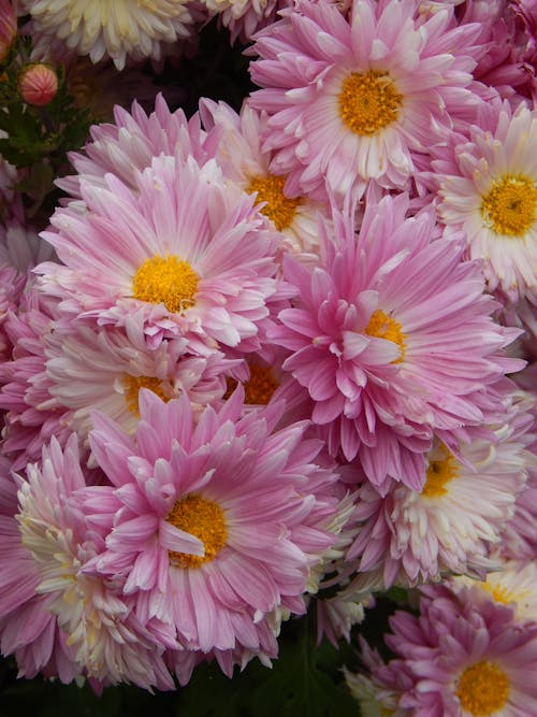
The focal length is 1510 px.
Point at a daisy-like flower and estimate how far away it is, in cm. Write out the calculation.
Pixel: (392, 341)
Opposite edges: (371, 203), (418, 489)
Size in pixels = √((418 − 371)² + (489 − 203)²) = 290 px
Physical size ≈ 6.9 cm
Distance = focal length × physical size / size in pixels = 1510 × 6.9 / 290 = 35.9 cm
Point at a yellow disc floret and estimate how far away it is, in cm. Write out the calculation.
Pixel: (198, 527)
Opposite edges: (194, 493), (199, 565)
Size in pixels = √((199 − 194)² + (565 − 493)²) = 72 px
Physical size ≈ 1.7 cm
Distance = focal length × physical size / size in pixels = 1510 × 1.7 / 72 = 35.7 cm
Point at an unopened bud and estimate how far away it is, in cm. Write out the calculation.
Pixel: (38, 84)
Opposite edges: (38, 62), (39, 105)
Size in pixels = √((39 − 38)² + (105 − 62)²) = 43 px
Physical size ≈ 1.1 cm
Distance = focal length × physical size / size in pixels = 1510 × 1.1 / 43 = 38.6 cm
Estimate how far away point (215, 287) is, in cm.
35.9
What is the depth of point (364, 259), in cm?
35.6
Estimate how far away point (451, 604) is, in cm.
45.2
